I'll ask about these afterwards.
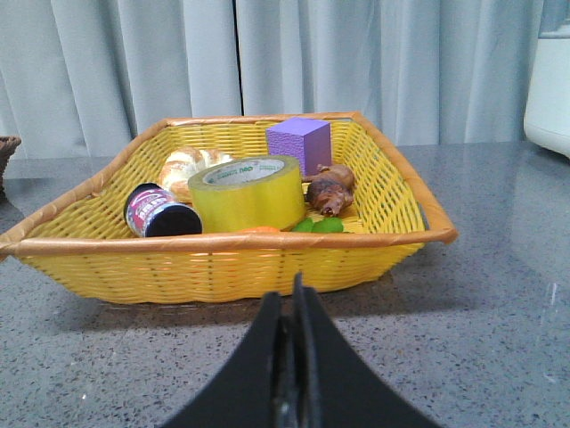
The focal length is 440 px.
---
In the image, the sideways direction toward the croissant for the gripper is left.
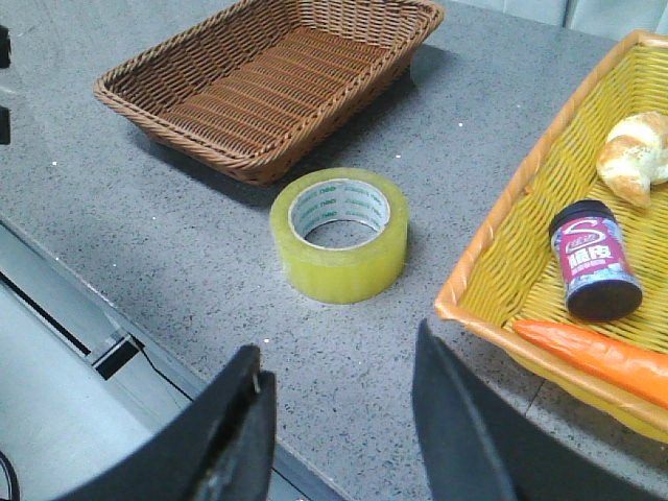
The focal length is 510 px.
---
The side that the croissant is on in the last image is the right.
